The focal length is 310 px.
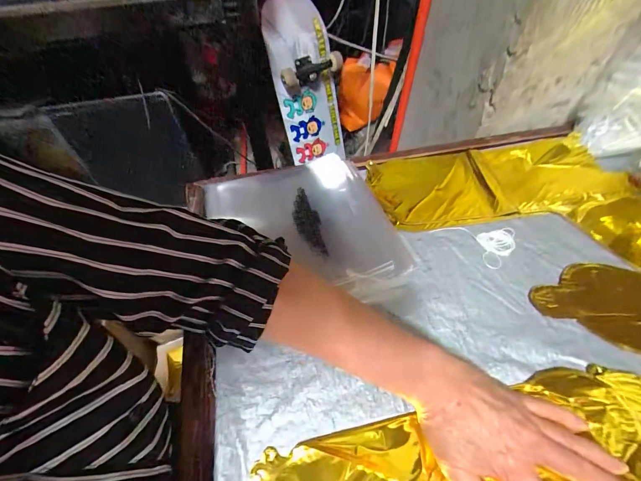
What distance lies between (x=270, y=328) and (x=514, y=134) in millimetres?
511

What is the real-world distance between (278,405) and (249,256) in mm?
152

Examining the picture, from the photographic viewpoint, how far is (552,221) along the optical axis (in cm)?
43.1

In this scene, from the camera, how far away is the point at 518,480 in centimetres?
24.9

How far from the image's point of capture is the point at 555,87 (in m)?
0.490

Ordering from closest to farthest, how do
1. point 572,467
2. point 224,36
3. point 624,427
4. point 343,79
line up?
point 572,467
point 624,427
point 224,36
point 343,79

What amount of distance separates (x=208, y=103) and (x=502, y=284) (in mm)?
983

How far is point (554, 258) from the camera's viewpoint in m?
0.395

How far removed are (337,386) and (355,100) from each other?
1.153 meters

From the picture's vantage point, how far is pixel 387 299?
36.7 centimetres

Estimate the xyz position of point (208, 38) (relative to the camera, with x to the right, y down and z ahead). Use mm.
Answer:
(-260, -469, 731)

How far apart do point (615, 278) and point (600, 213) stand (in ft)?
0.375

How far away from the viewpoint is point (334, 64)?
90.9 centimetres

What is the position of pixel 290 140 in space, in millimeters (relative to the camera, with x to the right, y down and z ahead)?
(-98, -329, 1032)

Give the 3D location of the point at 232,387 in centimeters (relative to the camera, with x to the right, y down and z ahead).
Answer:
(-8.5, 14.3, 30.6)

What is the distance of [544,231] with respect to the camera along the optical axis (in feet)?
1.376

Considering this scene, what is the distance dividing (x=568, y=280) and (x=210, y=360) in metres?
0.417

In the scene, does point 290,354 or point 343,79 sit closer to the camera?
point 290,354

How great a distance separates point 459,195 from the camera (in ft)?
1.497

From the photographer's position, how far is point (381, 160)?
48.6cm

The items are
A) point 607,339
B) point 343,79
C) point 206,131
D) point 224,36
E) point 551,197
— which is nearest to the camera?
point 607,339

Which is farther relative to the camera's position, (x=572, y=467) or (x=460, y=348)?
(x=460, y=348)

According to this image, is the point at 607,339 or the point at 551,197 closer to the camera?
the point at 607,339
